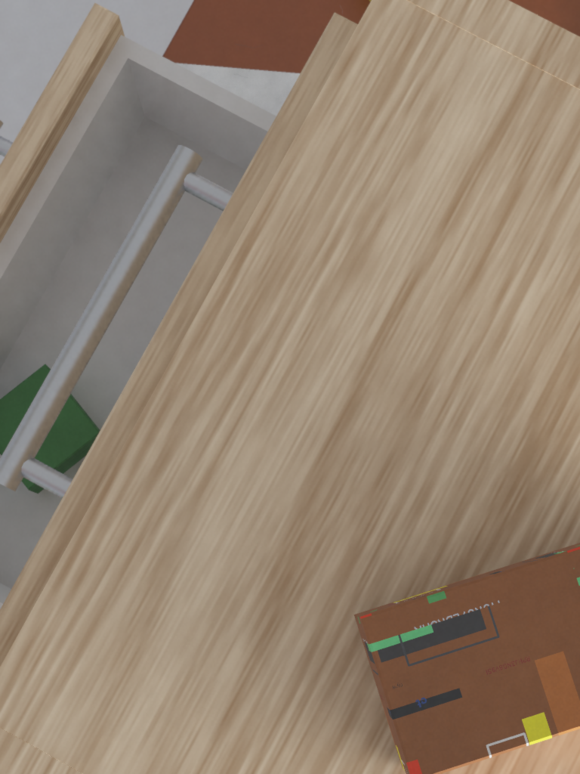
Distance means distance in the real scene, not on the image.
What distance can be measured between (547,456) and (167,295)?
301 millimetres

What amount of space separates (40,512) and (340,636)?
0.28 metres

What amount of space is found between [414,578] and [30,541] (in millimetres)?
295

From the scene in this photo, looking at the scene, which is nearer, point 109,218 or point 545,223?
point 545,223

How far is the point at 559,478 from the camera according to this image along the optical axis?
0.48 m

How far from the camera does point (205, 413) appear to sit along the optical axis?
0.48 metres

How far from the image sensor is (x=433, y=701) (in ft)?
1.41

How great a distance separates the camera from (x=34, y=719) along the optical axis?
0.47 meters

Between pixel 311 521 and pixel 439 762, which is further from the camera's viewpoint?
pixel 311 521

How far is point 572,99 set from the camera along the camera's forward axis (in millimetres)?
494

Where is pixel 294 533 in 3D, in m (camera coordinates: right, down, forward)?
(0.002, 0.047, 0.474)

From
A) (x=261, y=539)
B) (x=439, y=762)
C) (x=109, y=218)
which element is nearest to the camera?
(x=439, y=762)

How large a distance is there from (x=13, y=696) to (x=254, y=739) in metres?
0.08

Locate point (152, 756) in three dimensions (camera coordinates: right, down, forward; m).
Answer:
(-0.043, 0.116, 0.464)

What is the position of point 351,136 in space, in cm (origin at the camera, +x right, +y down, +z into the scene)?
(2.0, -8.3, 49.2)

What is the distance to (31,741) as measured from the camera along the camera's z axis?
0.47 metres

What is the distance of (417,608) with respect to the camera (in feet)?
1.42

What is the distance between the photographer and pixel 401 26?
1.631 ft

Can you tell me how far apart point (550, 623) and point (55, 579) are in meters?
0.16

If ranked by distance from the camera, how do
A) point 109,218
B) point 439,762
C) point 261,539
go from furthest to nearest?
point 109,218 > point 261,539 > point 439,762

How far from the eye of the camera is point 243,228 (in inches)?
19.92

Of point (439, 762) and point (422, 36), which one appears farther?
point (422, 36)

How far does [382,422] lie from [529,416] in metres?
0.05
